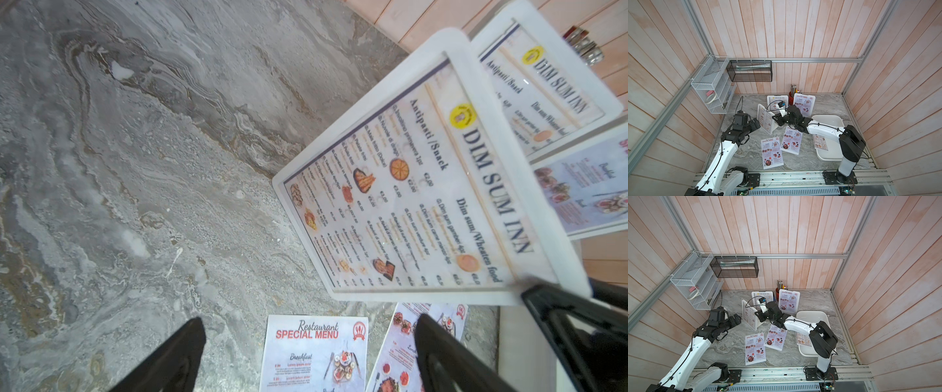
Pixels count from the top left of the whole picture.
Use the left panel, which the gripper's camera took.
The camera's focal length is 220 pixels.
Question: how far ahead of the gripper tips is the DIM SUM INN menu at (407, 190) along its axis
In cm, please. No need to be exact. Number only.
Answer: 9

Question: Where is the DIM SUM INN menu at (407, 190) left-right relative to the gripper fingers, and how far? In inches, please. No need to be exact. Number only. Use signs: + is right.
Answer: 3

